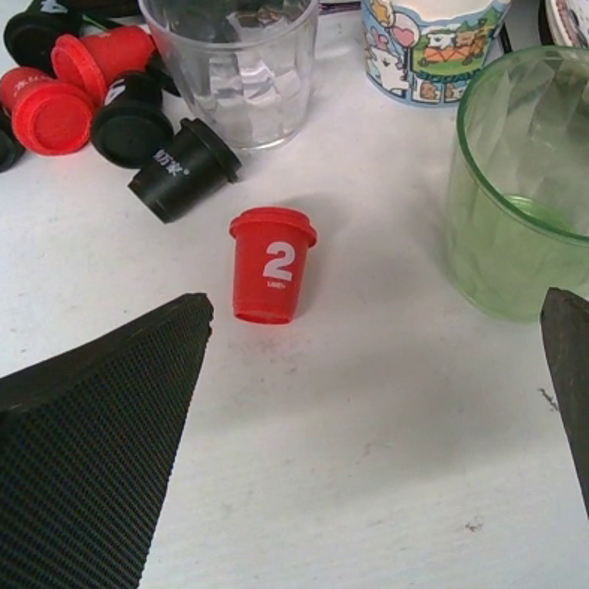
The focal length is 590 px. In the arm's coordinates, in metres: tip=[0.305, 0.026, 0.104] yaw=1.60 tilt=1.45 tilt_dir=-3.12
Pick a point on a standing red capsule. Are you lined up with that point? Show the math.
Standing red capsule: pixel (271, 265)
Where the gripper would land if lowered vertically: (356, 419)
Gap right in the picture ≈ -0.034 m
Gap up in the picture ≈ 0.052 m
Picture right, in the arm's axes = (cos(yaw), sin(yaw)) = (cos(1.60), sin(1.60)) = (-0.029, 1.000)
Picture up, in the arm's axes = (-sin(yaw), cos(yaw)) = (-1.000, -0.029)
Move = gap right × picture right + gap up × picture up = -0.034 × (-0.029, 1.000) + 0.052 × (-1.000, -0.029) = (-0.051, -0.036) m
Target = tip + move = (0.305, 0.026) + (-0.051, -0.036) = (0.254, -0.010) m
Distance to move = √((-0.051)² + (-0.036)²) = 0.062 m
Lined up (within 0.02 m)? 0.062 ≥ 0.02, so no
